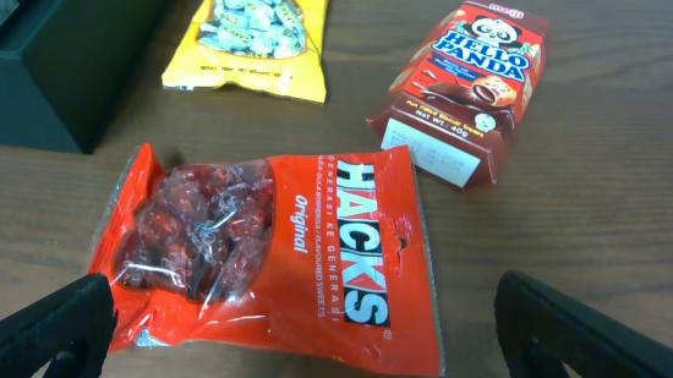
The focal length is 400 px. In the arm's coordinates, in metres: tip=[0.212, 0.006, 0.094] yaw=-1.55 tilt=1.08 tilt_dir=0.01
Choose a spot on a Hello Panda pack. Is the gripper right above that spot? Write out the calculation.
Hello Panda pack: at (450, 114)
Spot straight below the gripper: (293, 375)
Gap right in the picture: about 0.085 m
Gap up in the picture: about 0.123 m
Picture right, in the arm's axes = (cos(yaw), sin(yaw)) = (cos(-1.55), sin(-1.55)) = (0.021, -1.000)
Picture up, in the arm's axes = (-sin(yaw), cos(yaw)) = (1.000, 0.021)
Move = gap right * picture right + gap up * picture up = 0.085 * (0.021, -1.000) + 0.123 * (1.000, 0.021) = (0.125, -0.082) m
Target = tip + move = (0.212, 0.006) + (0.125, -0.082) = (0.337, -0.076) m
Length of the move = sqrt(0.125^2 + (-0.082)^2) = 0.149 m
Lined up (within 0.02 m)? 0.149 >= 0.02, so no
